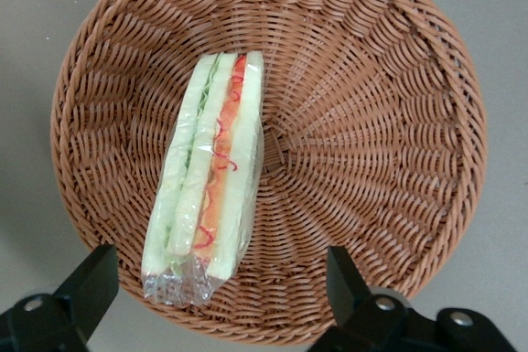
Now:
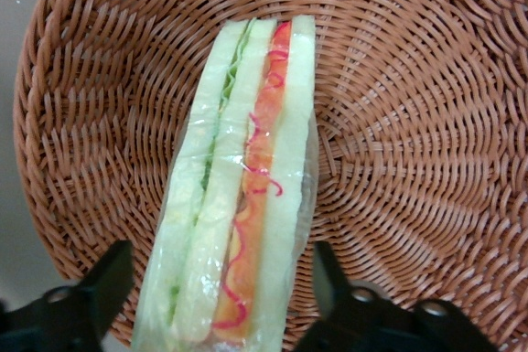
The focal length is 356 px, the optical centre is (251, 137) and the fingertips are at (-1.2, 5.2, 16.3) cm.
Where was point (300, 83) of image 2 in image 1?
[250, 98]
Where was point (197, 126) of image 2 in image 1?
[182, 128]
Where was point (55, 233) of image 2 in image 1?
[79, 209]
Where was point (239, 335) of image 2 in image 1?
[208, 252]
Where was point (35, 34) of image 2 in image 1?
[68, 65]
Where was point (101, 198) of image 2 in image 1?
[111, 184]
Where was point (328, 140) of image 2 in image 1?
[277, 138]
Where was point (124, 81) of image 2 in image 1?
[128, 97]
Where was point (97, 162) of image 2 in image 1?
[108, 157]
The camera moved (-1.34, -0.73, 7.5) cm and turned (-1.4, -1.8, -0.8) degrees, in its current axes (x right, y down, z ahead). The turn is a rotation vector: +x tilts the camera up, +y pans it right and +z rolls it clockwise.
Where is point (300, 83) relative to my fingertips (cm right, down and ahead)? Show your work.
Same point in image 1: (250, 98)
Lens distortion: small
Corrected for the turn = (250, 98) rotated by (1.4, 1.8, 0.8) degrees = (262, 89)
Disparity in x = 262 - 300 = -38 px
Pixels from centre = 262 - 251 = 11 px
Depth = (focal length · move right - pixels from centre · move ahead) / disparity = (356 · (-1.34) - 11 · 7.5) / (-38) = (-477.04 - 82.5) / (-38) = -559.54 / (-38) = 14.7 cm
Right of the camera = (x - centre x) · depth / focal length = (300 - 251) · 14.7 / 356 = 2.0 cm
Down from the camera = (y - centre y) · depth / focal length = (83 - 137) · 14.7 / 356 = -2.2 cm
Offset = (right, down, depth) - fingertips = (2.0, -2.2, 14.7) - (-1.2, 5.2, 16.3) = (3.2, -7.4, -1.6) cm
If I closed now, would that point be between the fingertips? no
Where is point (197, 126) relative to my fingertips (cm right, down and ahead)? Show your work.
Same point in image 1: (182, 128)
Lens distortion: small
Corrected for the turn = (182, 128) rotated by (1.4, 1.8, 0.8) degrees = (194, 118)
Disparity in y = 118 - 126 = -8 px, too small to triangulate
Estimated depth ≈ 14.7 cm
Right of the camera = (x - centre x) · depth / focal length = (197 - 251) · 14.7 / 356 = -2.2 cm
Down from the camera = (y - centre y) · depth / focal length = (126 - 137) · 14.7 / 356 = -0.5 cm
Offset = (right, down, depth) - fingertips = (-2.2, -0.5, 14.7) - (-1.2, 5.2, 16.3) = (-1.0, -5.7, -1.6) cm
If I closed now, would that point be between the fingertips? no
